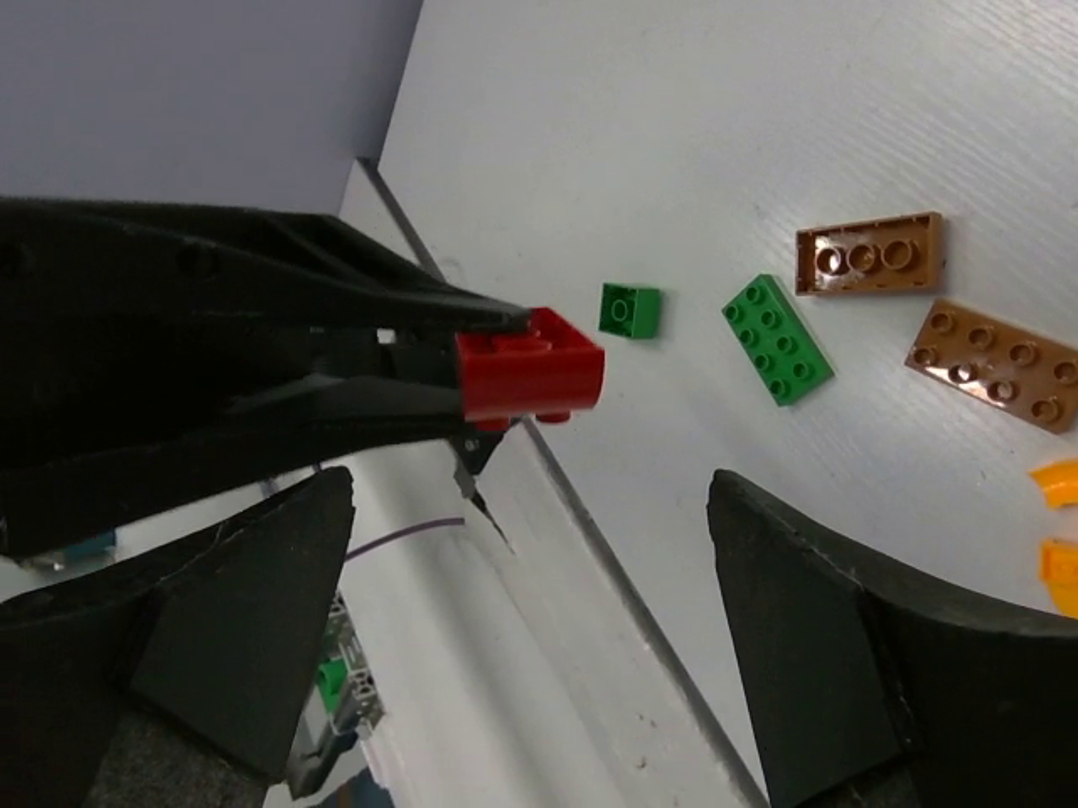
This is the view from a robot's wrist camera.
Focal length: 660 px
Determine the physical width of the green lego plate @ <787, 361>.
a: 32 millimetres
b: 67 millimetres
a

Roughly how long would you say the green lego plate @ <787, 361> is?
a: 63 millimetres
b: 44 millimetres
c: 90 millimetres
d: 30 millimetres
a

